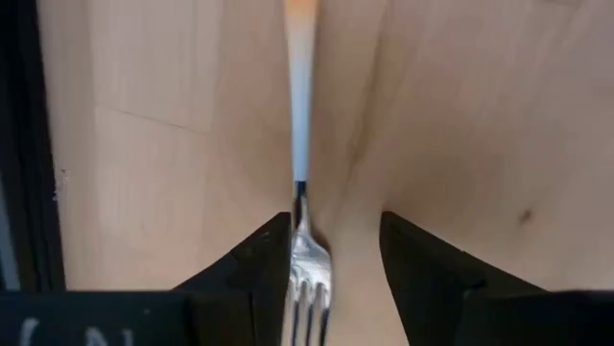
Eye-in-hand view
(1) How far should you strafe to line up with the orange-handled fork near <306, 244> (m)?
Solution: Left 0.011 meters
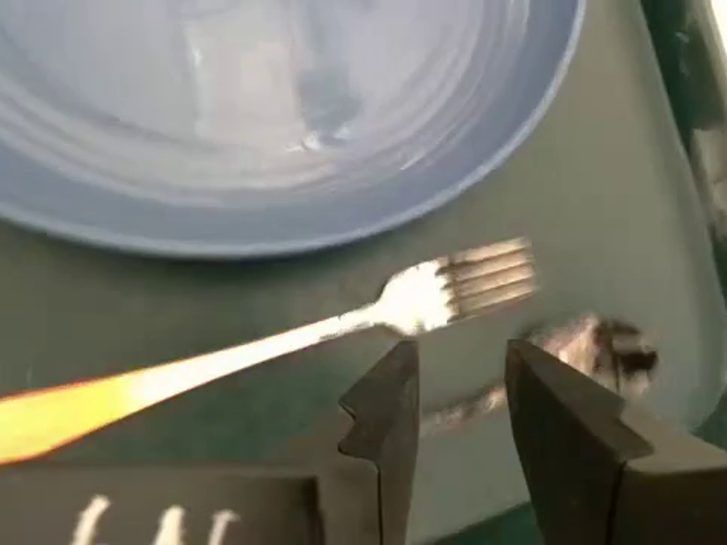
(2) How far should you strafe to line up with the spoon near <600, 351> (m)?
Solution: Right 0.059 meters
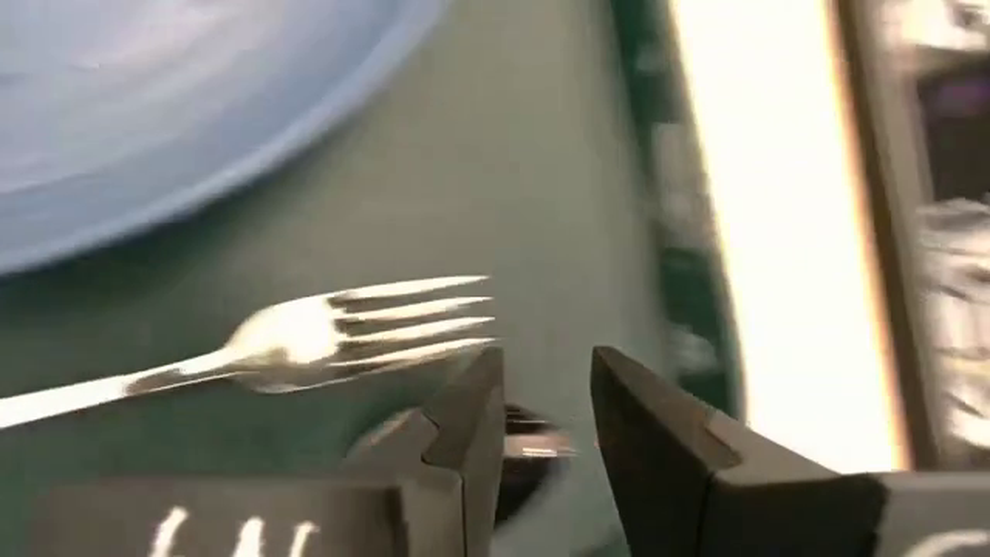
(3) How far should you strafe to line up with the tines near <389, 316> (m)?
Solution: Left 0.039 meters
